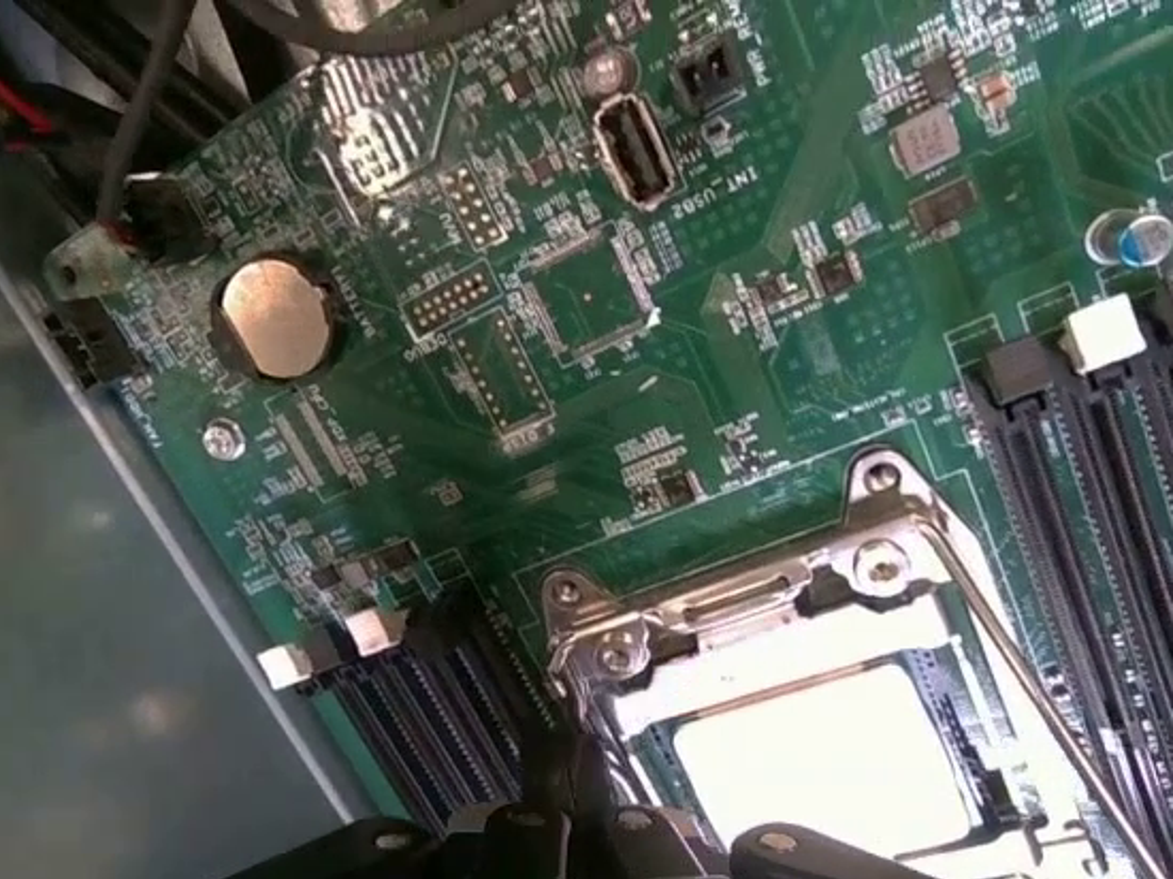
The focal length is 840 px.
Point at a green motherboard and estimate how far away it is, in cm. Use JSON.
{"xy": [653, 257], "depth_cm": 12.8}
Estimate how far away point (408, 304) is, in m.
0.139
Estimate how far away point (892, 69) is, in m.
0.112
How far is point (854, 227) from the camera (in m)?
0.120
